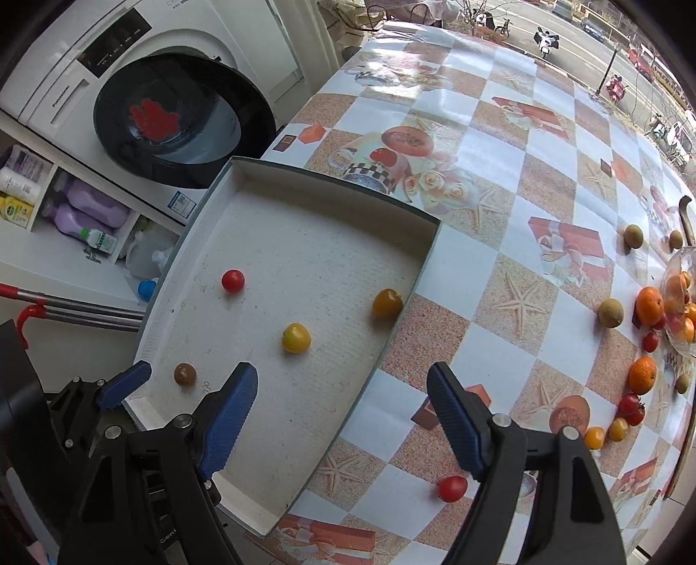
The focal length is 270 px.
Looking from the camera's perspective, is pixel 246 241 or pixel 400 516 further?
pixel 246 241

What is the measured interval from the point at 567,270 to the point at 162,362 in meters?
0.404

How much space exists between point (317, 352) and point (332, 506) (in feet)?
0.455

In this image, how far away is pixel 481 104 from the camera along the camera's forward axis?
0.709 feet

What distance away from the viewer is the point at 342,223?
21.9 cm

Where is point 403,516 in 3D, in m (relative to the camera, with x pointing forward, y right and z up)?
(0.163, 0.052, -0.184)

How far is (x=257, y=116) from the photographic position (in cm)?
43.1

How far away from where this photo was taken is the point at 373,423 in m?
0.187

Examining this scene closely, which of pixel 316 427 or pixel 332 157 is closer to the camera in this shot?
pixel 316 427

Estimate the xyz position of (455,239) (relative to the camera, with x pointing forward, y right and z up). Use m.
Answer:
(0.199, 0.092, 0.046)

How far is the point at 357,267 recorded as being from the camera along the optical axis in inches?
8.20

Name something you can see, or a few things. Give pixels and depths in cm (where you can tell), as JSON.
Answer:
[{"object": "glass bowl", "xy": [679, 300]}, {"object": "yellow tomato", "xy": [296, 338], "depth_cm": 18.8}, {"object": "checkered tablecloth", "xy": [513, 244], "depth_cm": 18.6}, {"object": "loose red tomato", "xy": [453, 488], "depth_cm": 14.7}]

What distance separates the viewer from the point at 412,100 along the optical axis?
235 millimetres

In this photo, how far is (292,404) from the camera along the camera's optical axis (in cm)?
19.6

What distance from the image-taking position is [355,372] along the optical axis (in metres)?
0.193

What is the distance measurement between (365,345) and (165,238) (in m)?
0.947

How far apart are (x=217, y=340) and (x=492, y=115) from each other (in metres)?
0.368

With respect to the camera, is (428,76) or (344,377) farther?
(428,76)
